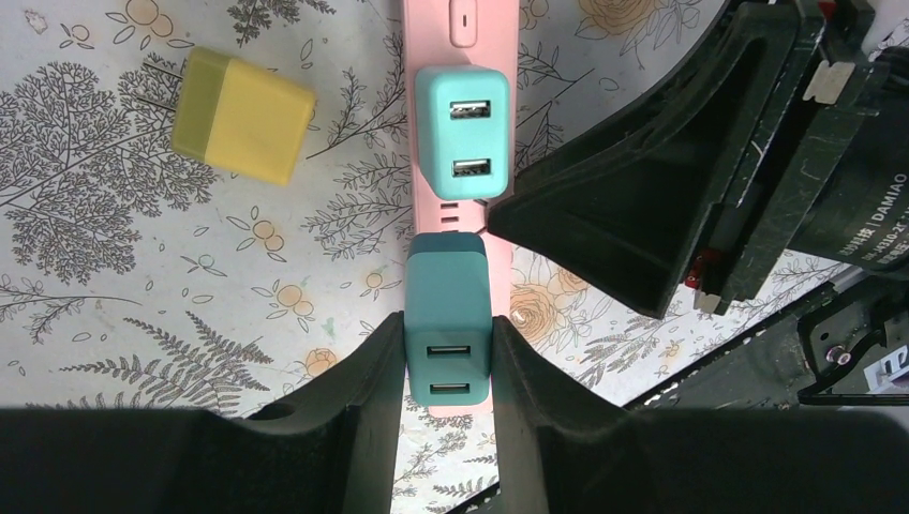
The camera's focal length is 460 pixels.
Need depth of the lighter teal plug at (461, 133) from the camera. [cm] ~14.3 cm
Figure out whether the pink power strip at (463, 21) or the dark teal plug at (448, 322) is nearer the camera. the dark teal plug
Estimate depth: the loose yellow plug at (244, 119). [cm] ~17.2 cm
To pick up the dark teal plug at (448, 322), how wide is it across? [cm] ~2.4 cm
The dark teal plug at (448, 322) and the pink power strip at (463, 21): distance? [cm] ~11.4 cm
